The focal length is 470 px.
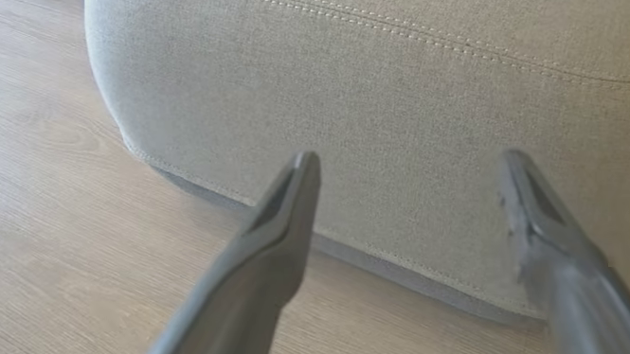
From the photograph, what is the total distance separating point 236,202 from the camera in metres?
0.538

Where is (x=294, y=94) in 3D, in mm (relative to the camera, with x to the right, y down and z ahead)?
(-17, -66, 375)

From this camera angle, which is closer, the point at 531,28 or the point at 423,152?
the point at 531,28

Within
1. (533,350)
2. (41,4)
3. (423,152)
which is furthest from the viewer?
(41,4)

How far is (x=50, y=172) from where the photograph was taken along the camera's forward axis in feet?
2.380

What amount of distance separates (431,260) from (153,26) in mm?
314

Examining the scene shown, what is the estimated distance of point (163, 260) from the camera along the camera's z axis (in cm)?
60.8

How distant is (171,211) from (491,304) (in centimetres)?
42.6

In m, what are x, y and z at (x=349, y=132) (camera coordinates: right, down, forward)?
(0.026, -0.035, 0.365)

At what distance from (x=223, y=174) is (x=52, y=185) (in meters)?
0.329

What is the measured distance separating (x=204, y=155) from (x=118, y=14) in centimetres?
14.8

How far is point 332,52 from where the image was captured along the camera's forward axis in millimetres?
341

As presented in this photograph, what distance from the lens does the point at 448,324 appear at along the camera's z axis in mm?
516

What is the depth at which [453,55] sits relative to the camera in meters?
0.296

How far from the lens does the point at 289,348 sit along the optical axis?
51.6 cm

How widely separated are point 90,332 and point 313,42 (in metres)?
0.394

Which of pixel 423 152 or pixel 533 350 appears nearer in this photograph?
pixel 423 152

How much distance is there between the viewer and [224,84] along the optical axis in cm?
41.2

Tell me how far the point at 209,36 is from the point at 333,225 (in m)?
0.200

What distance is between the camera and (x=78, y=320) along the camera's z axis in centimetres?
56.2

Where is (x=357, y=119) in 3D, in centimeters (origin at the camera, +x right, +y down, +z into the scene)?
(3.1, -4.3, 35.3)

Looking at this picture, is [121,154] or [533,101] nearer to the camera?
[533,101]

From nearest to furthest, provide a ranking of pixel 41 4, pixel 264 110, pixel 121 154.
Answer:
pixel 264 110 → pixel 121 154 → pixel 41 4
